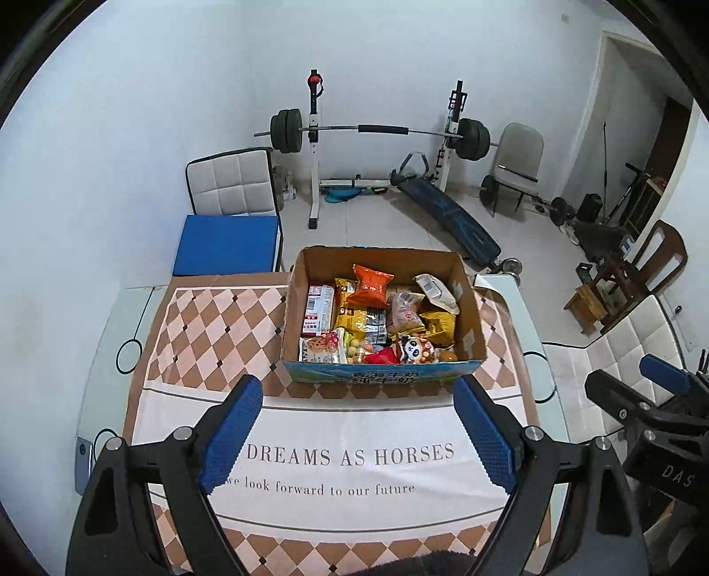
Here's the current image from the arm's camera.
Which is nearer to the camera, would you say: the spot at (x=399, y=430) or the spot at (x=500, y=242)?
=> spot at (x=399, y=430)
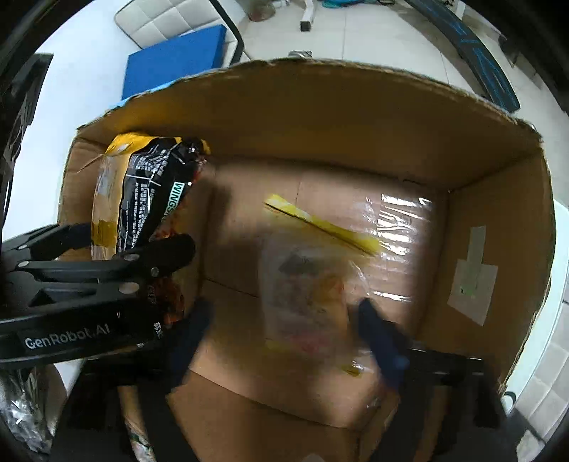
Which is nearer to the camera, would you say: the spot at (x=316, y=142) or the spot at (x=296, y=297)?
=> spot at (x=316, y=142)
